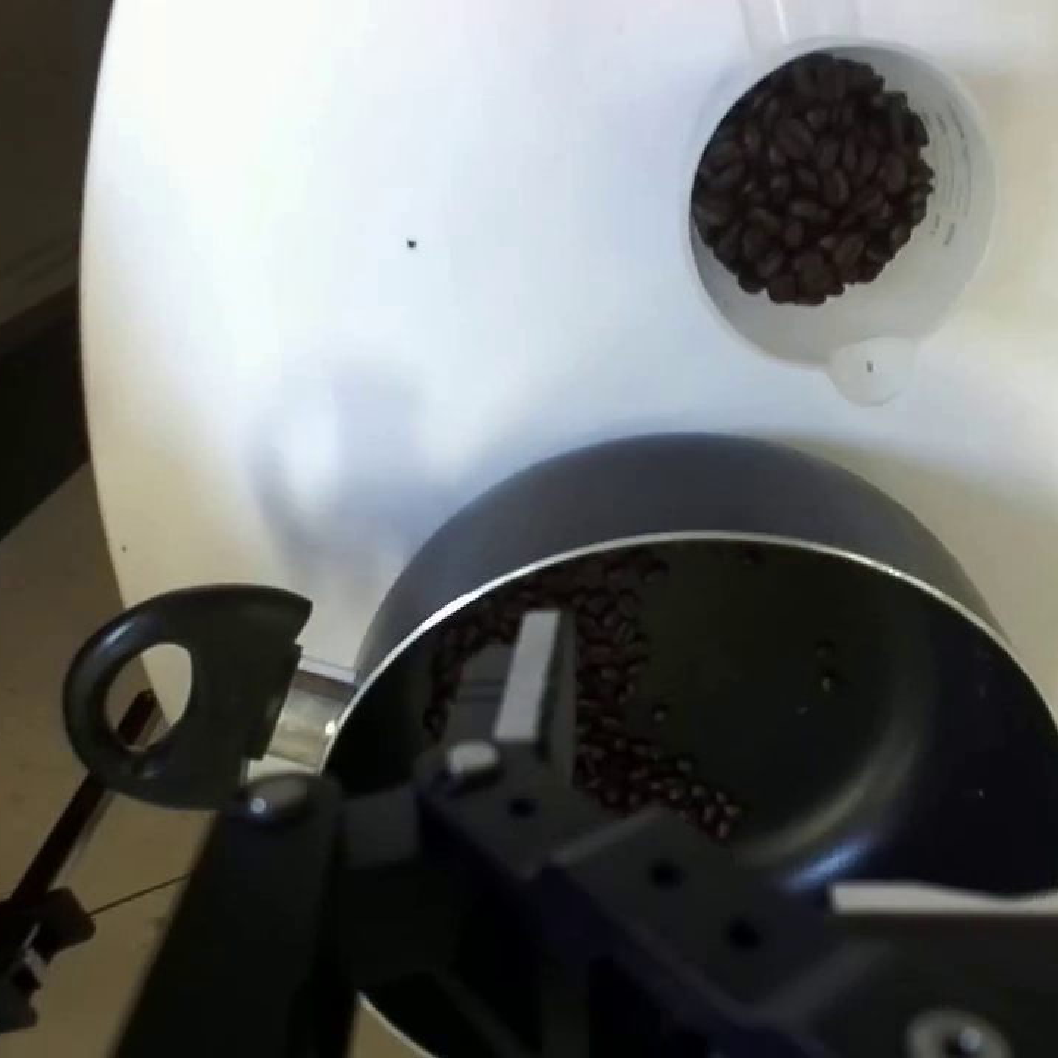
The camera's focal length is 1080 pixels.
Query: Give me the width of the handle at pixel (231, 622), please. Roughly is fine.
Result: about 6 cm
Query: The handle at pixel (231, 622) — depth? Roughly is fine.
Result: about 30 cm
